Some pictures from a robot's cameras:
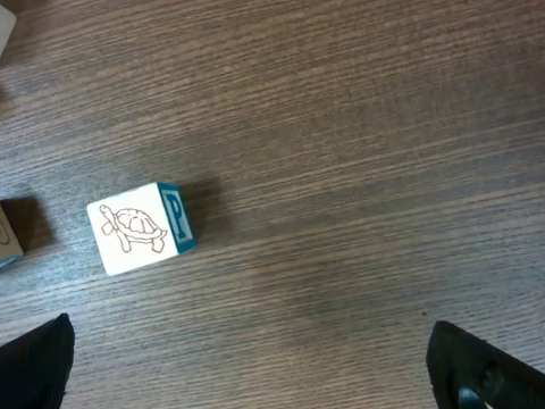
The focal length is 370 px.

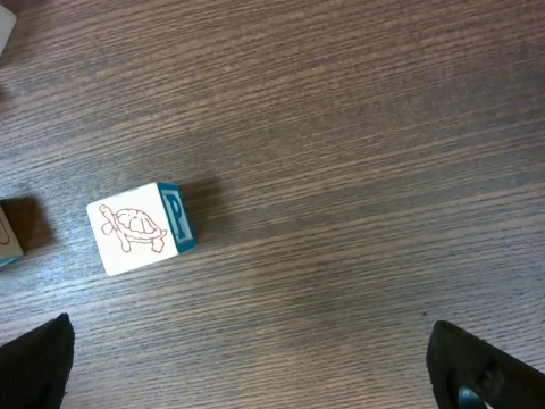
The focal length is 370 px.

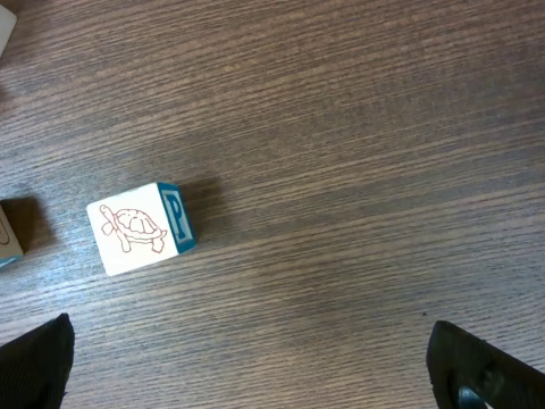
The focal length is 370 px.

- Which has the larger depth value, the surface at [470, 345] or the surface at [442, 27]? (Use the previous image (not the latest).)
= surface at [442, 27]
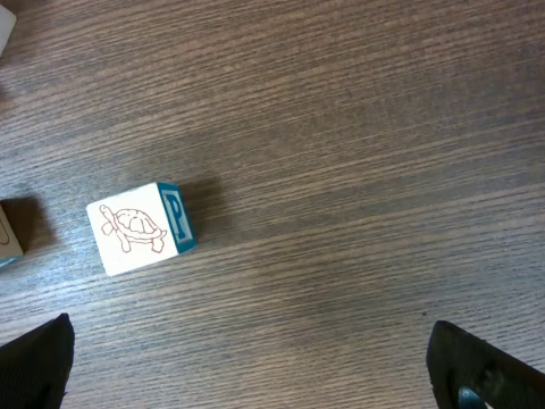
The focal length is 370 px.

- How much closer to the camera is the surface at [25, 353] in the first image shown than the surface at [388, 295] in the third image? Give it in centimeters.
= 9.3
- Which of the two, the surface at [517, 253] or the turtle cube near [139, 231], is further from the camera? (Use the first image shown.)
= surface at [517, 253]
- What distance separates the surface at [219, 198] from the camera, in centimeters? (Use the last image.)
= 16.8
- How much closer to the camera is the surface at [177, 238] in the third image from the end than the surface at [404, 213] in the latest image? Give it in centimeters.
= 2.3
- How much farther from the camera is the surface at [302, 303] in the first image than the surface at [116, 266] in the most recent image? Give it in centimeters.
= 2.8
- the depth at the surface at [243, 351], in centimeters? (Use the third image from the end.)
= 16.8
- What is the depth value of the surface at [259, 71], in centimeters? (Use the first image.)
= 16.8
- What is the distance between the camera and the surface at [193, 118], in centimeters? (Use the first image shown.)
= 16.9
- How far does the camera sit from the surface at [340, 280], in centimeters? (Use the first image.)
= 16.7
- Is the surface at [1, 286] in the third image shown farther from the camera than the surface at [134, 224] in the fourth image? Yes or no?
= yes
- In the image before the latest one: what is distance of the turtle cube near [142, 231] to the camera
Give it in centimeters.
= 13.9
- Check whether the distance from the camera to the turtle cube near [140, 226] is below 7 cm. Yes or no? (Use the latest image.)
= no
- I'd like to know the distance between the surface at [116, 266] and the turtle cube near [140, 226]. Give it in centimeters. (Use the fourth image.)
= 1.8
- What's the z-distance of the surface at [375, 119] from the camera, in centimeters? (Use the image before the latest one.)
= 16.6
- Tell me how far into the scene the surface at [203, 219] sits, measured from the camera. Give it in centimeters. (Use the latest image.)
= 16.9
